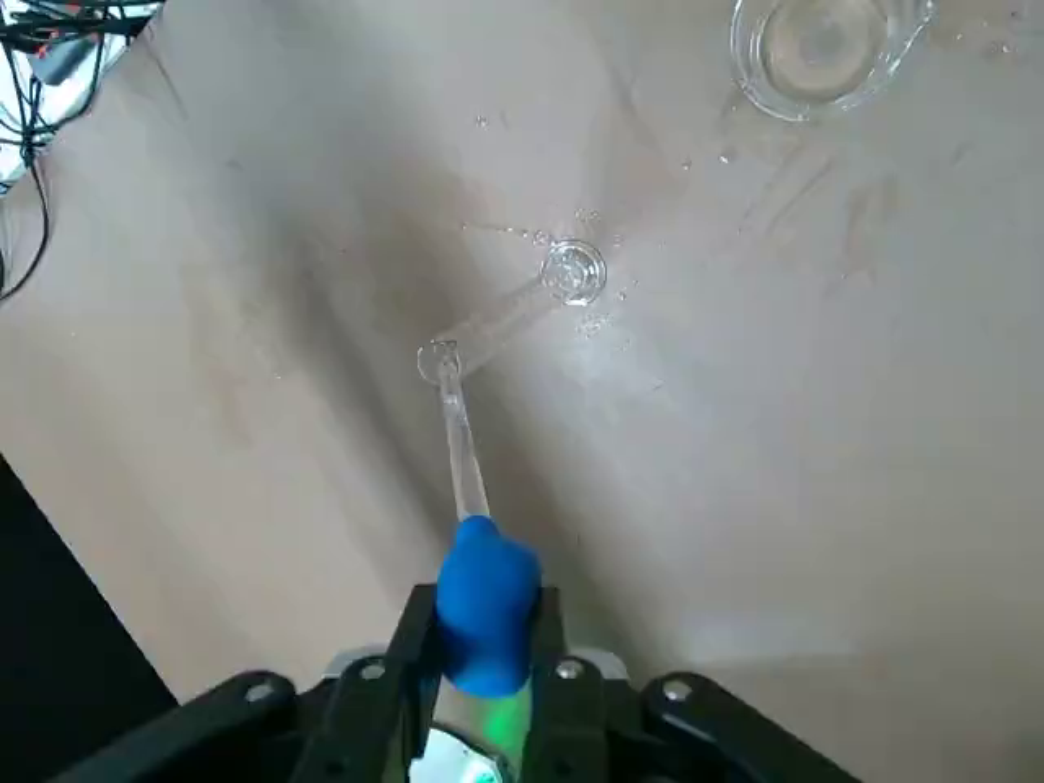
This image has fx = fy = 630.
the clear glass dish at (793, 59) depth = 44 cm
